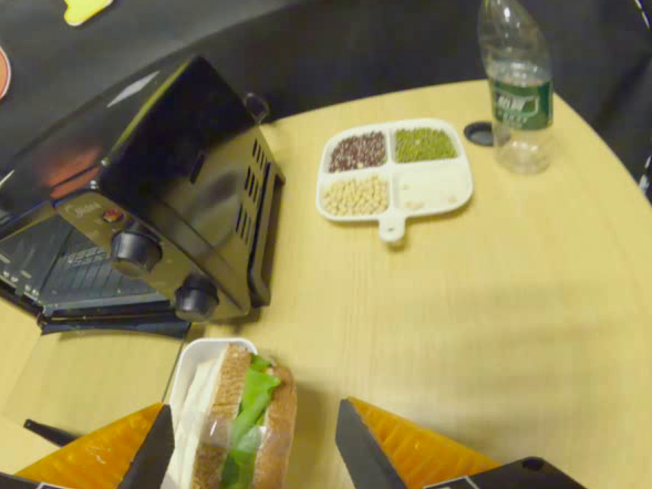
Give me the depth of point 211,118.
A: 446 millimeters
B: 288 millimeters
B

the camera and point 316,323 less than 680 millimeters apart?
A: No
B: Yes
B

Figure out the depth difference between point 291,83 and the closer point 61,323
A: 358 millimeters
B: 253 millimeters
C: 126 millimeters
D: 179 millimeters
D

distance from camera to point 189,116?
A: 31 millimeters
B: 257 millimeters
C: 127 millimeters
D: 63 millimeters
B

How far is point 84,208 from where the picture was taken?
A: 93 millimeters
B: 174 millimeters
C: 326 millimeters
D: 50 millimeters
B

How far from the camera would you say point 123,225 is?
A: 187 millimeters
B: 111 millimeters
A

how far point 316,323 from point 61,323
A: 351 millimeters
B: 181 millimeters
A

